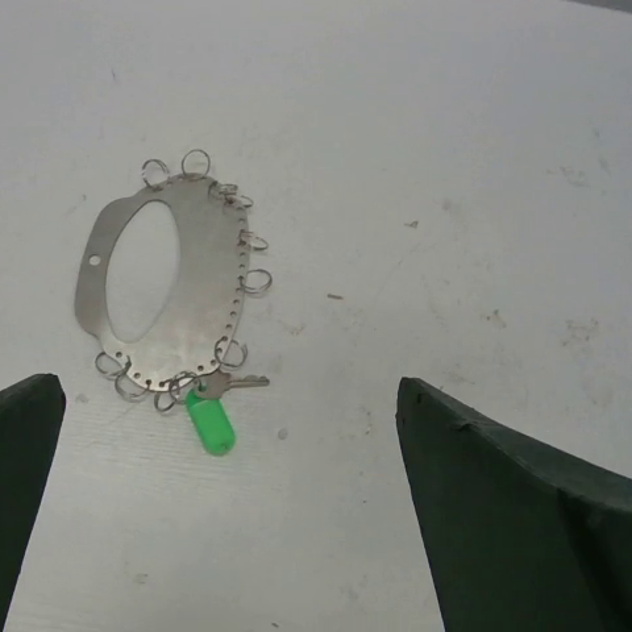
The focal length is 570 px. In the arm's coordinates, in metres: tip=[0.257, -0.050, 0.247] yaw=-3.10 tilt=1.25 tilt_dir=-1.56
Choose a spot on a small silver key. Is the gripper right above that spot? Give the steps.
Small silver key: pixel (216, 382)
Where the gripper would land: (199, 476)
Offset right in the picture ≈ 0.010 m
Offset up in the picture ≈ 0.064 m
Picture right, in the arm's axes = (cos(yaw), sin(yaw)) = (cos(-3.10), sin(-3.10)) = (-0.999, -0.042)
Picture up, in the arm's axes = (-sin(yaw), cos(yaw)) = (0.042, -0.999)
Move = offset right · picture right + offset up · picture up = 0.010 · (-0.999, -0.042) + 0.064 · (0.042, -0.999) = (-0.007, -0.064) m
Goal = tip + move = (0.257, -0.050) + (-0.007, -0.064) = (0.250, -0.114) m
Length of the move = √((-0.007)² + (-0.064)²) = 0.064 m
Lined up (within 0.02 m)? 0.064 ≥ 0.02, so no
